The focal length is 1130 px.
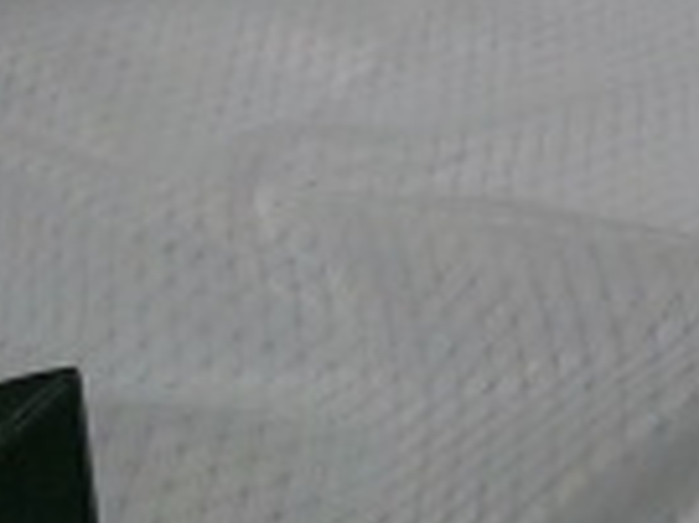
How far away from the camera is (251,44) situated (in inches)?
12.04

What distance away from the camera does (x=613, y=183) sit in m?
0.256

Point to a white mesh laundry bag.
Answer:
[261, 287]

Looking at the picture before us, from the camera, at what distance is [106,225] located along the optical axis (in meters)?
0.248

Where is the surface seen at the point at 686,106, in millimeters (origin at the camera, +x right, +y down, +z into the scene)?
(86, -39, 280)

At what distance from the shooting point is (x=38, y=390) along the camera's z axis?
8.8 cm

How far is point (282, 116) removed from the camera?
0.927 ft

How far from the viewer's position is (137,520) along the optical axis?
193 mm

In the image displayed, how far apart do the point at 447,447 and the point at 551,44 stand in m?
0.148

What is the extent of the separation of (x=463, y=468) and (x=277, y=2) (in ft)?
0.568

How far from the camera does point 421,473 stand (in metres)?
0.193

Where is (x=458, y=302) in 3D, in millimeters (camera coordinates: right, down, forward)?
(22, 8, 217)

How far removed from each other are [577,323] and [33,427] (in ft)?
0.447

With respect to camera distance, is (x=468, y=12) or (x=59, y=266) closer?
(x=59, y=266)

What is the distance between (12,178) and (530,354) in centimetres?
12.5

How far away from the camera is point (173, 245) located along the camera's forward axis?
9.47 inches

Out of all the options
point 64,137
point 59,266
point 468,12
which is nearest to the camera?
point 59,266
